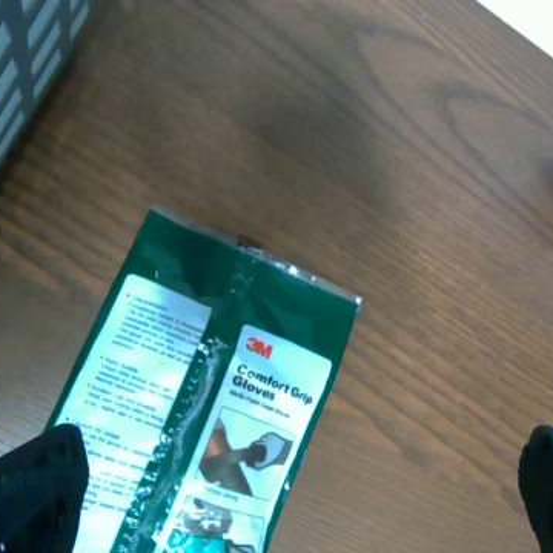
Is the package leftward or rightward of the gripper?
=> Left
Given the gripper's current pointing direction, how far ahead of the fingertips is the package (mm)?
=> ~149 mm
